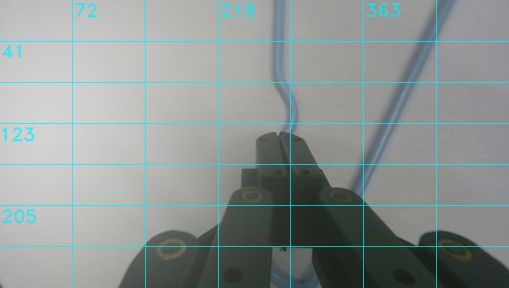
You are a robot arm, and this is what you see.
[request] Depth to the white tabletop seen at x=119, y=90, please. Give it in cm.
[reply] 13.1 cm
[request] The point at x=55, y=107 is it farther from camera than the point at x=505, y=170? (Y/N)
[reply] Y
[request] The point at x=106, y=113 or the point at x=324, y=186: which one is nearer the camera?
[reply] the point at x=324, y=186
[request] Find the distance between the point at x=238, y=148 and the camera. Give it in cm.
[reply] 11.9 cm
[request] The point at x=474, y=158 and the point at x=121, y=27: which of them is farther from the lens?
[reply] the point at x=121, y=27
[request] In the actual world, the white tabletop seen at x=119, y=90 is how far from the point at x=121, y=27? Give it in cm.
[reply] 3.2 cm
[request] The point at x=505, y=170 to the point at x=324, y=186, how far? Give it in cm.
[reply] 8.1 cm
